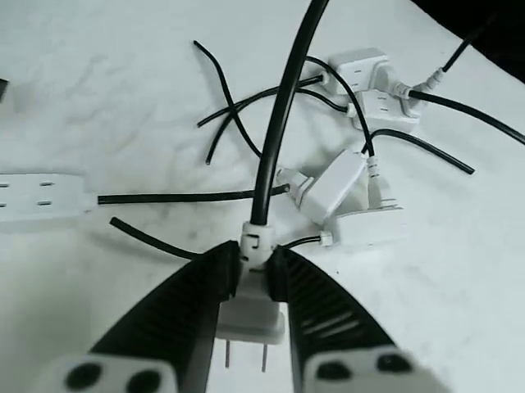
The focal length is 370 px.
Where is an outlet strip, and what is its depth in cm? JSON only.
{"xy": [41, 197], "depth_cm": 21.5}
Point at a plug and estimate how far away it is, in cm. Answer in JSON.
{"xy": [248, 314], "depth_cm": 12.8}
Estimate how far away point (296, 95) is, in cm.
30.1
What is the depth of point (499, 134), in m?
0.334
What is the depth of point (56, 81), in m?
0.257
